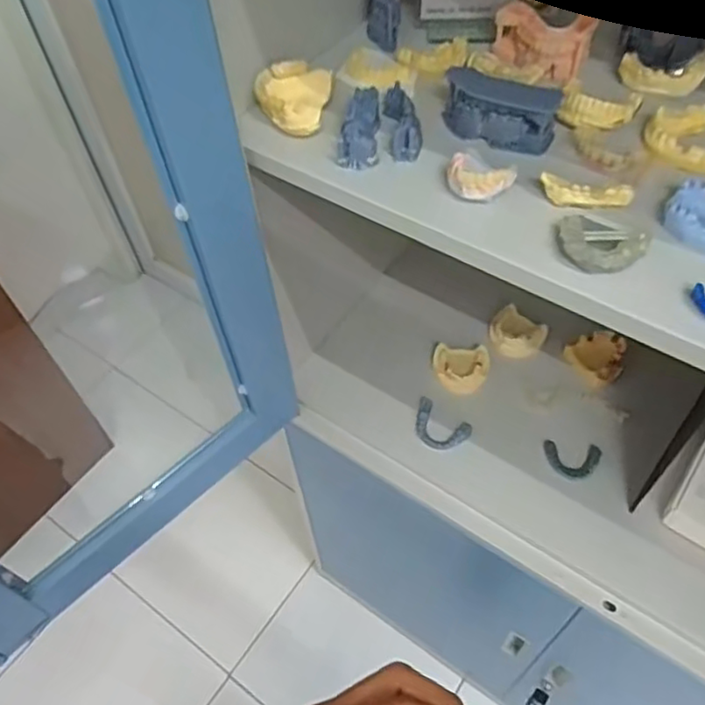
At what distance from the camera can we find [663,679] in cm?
122.1

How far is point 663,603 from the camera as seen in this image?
72.6cm

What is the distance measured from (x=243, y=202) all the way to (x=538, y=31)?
0.957 ft

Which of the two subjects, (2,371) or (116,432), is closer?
(2,371)

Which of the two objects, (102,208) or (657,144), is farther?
(102,208)

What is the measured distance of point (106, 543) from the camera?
716 millimetres

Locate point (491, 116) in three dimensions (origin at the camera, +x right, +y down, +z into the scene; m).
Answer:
(0.111, -0.188, 0.520)

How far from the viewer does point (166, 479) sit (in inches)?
29.27

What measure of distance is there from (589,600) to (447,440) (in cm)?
23.4

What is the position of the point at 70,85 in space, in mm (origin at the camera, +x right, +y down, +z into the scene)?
(-643, -609, 1478)

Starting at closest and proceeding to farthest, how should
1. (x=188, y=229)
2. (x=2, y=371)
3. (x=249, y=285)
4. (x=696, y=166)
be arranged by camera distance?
(x=696, y=166) < (x=188, y=229) < (x=249, y=285) < (x=2, y=371)

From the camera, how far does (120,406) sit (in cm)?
176.9

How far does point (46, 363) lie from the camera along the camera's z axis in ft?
4.365

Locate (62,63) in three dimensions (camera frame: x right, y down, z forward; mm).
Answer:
(-642, -640, 1436)

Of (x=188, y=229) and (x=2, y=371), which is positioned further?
(x=2, y=371)

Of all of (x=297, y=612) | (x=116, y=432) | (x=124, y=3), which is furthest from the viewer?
(x=116, y=432)

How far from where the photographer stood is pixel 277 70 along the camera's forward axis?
1.785 ft

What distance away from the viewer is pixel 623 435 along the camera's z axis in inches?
31.01

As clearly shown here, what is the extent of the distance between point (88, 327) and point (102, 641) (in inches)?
35.90

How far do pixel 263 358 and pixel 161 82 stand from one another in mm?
352

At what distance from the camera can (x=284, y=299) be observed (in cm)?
87.2

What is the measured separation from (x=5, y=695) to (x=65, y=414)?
575mm

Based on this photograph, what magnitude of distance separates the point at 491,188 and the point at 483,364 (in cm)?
40.7
